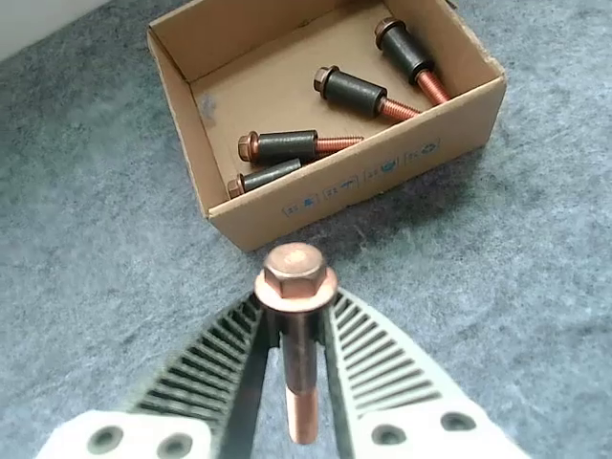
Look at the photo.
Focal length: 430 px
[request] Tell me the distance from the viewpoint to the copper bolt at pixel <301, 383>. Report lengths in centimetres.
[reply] 13.0 centimetres
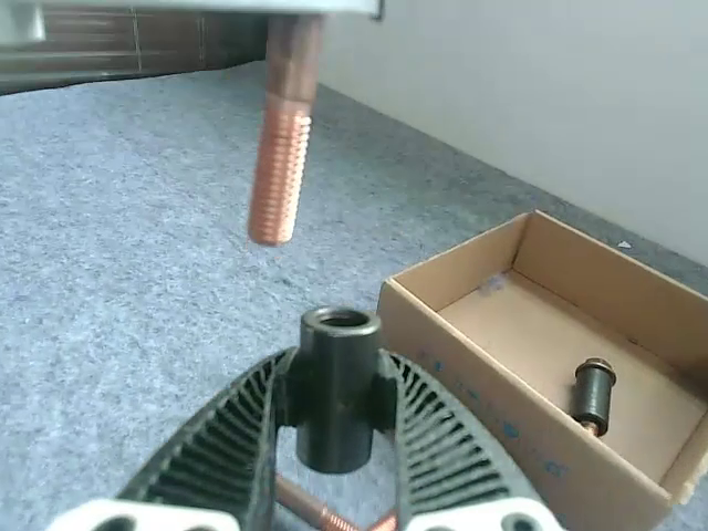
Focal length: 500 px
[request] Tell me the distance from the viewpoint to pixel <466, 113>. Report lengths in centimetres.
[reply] 54.0 centimetres
